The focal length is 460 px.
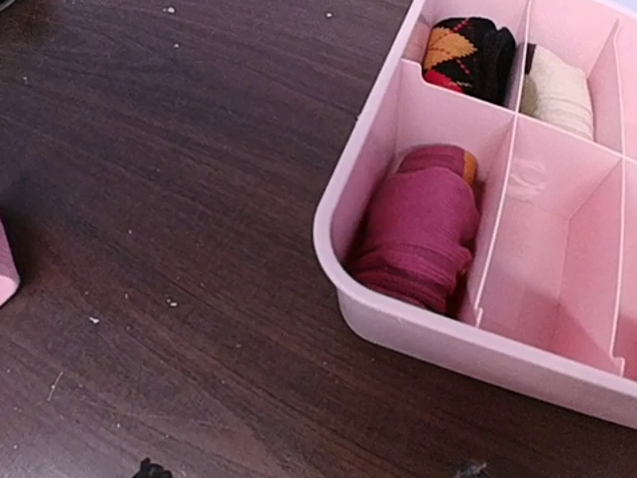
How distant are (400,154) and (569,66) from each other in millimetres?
132

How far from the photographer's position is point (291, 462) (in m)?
0.195

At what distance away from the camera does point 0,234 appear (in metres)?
0.222

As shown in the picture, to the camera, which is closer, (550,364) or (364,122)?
(550,364)

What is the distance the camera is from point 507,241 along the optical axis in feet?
0.786

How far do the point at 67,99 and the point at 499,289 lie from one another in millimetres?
329

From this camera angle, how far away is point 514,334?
217 millimetres

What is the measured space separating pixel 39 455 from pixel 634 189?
0.346 metres

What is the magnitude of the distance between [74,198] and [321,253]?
0.644ft

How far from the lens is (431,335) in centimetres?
14.9

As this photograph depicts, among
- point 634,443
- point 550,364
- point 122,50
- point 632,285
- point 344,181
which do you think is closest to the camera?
point 550,364

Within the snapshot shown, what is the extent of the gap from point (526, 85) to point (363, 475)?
0.775 feet

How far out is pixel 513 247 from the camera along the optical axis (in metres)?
0.238

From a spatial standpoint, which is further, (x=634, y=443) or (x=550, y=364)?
(x=634, y=443)

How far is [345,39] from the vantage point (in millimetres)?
318

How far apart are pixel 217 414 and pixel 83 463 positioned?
0.079 m

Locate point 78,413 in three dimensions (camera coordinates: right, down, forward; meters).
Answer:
(-0.126, 0.092, 0.204)

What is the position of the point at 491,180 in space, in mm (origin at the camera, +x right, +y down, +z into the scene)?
(87, -30, 215)

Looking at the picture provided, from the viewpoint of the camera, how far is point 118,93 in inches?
11.93

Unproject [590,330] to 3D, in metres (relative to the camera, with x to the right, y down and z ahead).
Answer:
(0.119, 0.039, 0.171)

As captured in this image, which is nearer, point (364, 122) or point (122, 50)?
point (364, 122)

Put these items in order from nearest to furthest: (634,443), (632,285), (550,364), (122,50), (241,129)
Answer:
1. (550,364)
2. (634,443)
3. (632,285)
4. (241,129)
5. (122,50)

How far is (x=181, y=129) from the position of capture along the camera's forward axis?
28.4 cm
